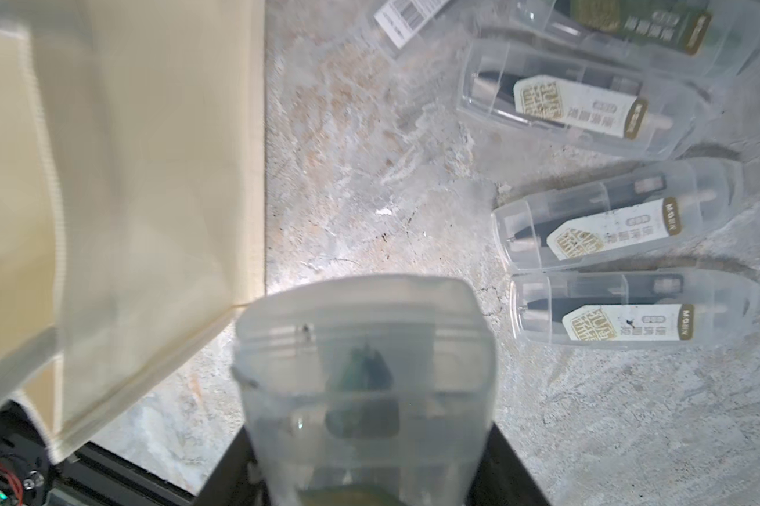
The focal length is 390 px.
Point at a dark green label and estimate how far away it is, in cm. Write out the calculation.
Location: (636, 16)
Edge pixels: (570, 0), (706, 32)
Apparent size = √((706 − 570)² + (32 − 0)²) = 140 px
True size ≈ 7.8 cm
Depth = focal length × true size ÷ apparent size = 390 × 7.8 ÷ 140 = 21.7 cm
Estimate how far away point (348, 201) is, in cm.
27.9
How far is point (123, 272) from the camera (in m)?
0.177
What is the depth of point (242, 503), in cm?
6.5
